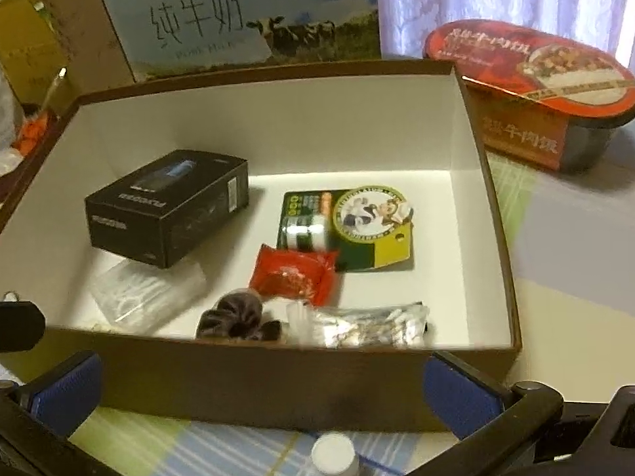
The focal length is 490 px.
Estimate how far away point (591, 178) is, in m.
0.381
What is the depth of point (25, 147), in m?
1.030
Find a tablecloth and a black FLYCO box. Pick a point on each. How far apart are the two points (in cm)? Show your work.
Tablecloth: pixel (593, 309), depth ≈ 30.3 cm
Black FLYCO box: pixel (170, 208), depth ≈ 34.3 cm
Offset in the image plane ≈ 31.9 cm
Depth offset = 34.3 - 30.3 = 4.0 cm
Straight-line distance = √(offset in the image plane² + depth offset²) = √(31.9² + 4.0²) = 32.1 cm
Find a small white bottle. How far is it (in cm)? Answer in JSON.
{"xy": [335, 460], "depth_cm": 24.6}
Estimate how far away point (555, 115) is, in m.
0.332
